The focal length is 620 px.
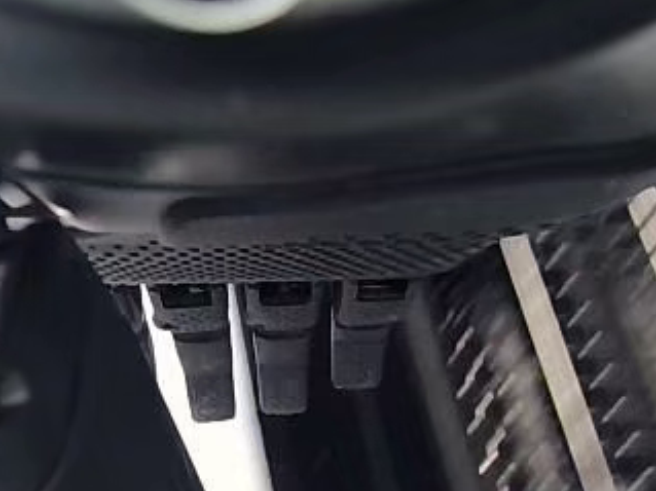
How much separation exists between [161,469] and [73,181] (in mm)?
32

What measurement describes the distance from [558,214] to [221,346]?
0.10 meters

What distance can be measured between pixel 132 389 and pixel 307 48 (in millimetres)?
37

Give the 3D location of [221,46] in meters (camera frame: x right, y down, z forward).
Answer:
(-0.008, -0.015, 0.050)

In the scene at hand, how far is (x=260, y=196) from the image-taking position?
0.06 metres

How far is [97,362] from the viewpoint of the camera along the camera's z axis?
5.9 cm

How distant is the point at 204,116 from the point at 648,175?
0.147ft

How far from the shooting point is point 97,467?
0.183 feet

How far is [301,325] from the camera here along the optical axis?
0.501 ft

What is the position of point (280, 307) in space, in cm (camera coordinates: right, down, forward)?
(-1.1, 1.5, 14.6)

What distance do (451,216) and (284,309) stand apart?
0.270ft

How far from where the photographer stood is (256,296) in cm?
14.3

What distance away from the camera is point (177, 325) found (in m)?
0.14

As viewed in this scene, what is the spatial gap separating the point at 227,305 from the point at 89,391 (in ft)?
0.28

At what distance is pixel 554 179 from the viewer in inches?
2.59

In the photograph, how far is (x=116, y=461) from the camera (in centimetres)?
5.8

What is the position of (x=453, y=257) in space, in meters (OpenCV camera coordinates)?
(0.019, 0.002, 0.098)

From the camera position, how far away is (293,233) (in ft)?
0.24
